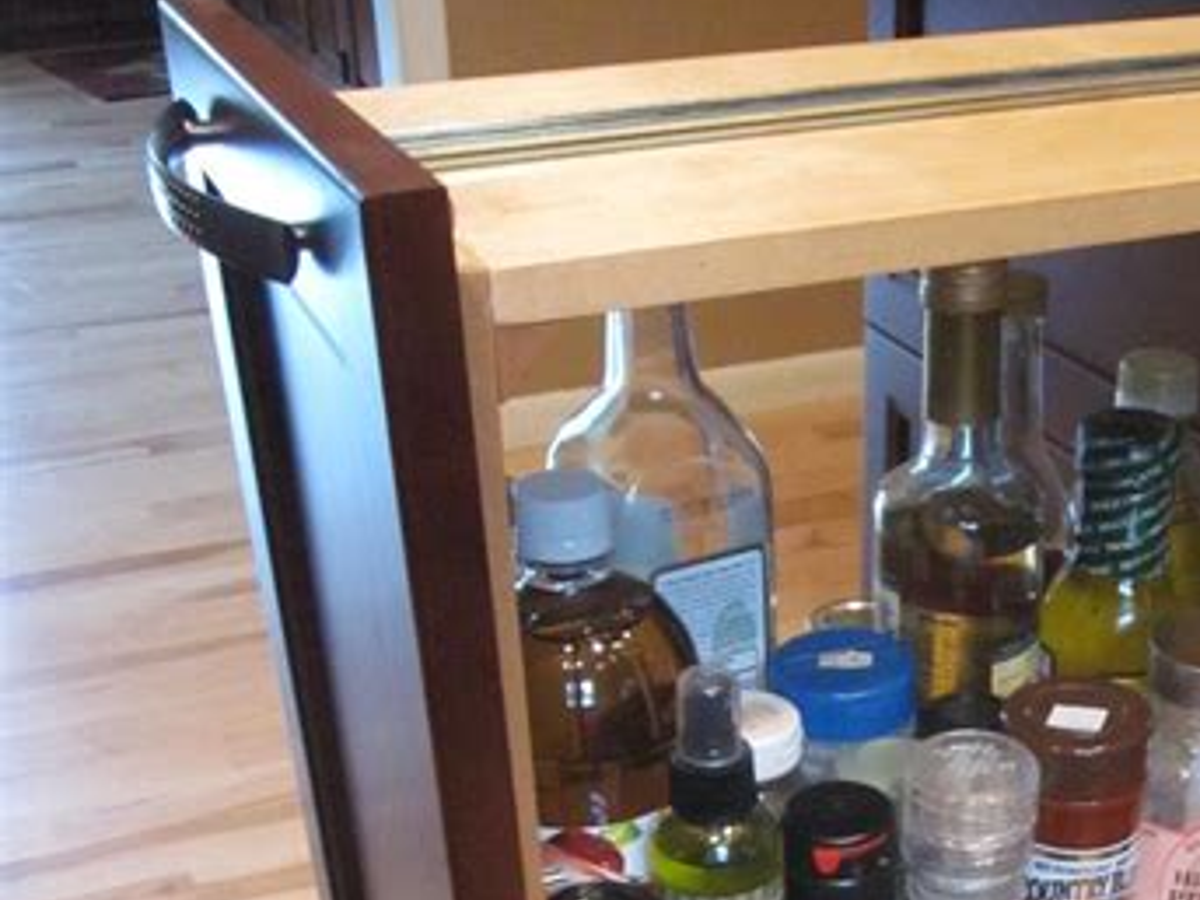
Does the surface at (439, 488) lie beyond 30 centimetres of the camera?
yes
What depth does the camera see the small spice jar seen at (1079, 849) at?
109.7 centimetres
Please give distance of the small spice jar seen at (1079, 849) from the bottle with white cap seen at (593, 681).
20.0 centimetres
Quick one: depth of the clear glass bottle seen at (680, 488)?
115.2 centimetres
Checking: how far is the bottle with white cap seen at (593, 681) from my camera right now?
104.4 centimetres
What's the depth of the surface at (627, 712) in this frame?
105.5 centimetres
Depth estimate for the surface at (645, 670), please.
105.3 centimetres
